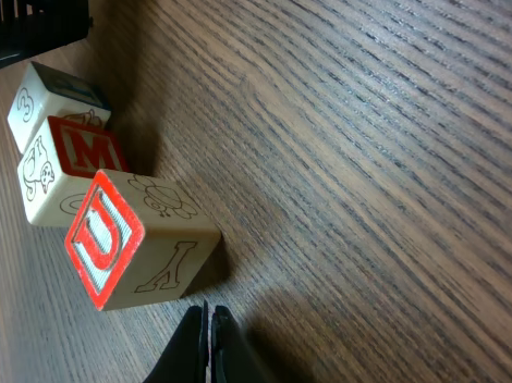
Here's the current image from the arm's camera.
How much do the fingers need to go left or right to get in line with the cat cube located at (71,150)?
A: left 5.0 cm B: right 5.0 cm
A
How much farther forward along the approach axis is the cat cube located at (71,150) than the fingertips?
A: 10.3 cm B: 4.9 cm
B
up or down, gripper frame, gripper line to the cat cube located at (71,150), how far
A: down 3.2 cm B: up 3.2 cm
B
